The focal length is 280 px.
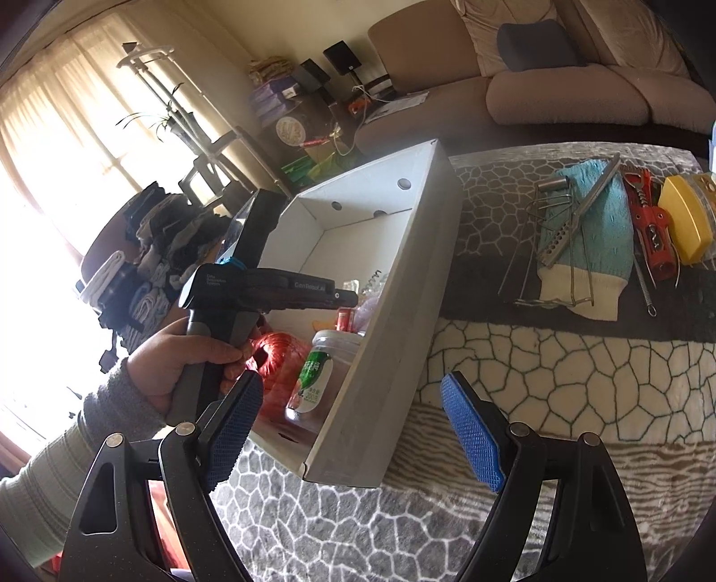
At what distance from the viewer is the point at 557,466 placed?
0.180 ft

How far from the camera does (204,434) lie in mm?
72

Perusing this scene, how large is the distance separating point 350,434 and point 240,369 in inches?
4.22

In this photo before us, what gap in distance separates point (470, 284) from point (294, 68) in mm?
1880

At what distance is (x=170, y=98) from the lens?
2.709 ft

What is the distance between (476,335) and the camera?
0.819 feet

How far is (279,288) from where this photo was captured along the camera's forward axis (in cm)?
20.7

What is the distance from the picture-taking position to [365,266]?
409mm

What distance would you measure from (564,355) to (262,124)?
207.2cm

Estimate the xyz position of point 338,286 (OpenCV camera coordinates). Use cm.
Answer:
(-1.9, -1.5, 41.4)

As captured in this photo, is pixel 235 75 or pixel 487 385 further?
pixel 235 75

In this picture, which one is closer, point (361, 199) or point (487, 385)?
point (487, 385)

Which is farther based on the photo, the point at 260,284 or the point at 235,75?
the point at 235,75

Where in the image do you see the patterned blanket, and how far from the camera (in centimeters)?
[560,381], 17.4 centimeters

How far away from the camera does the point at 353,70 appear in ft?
4.26

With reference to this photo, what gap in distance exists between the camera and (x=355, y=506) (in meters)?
0.20

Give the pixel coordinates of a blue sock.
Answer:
(595, 233)

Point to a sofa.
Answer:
[563, 97]

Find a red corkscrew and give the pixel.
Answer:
[654, 228]

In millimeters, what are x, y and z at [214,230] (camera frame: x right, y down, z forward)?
(-552, -268, 988)

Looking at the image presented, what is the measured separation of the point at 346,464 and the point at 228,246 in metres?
0.19
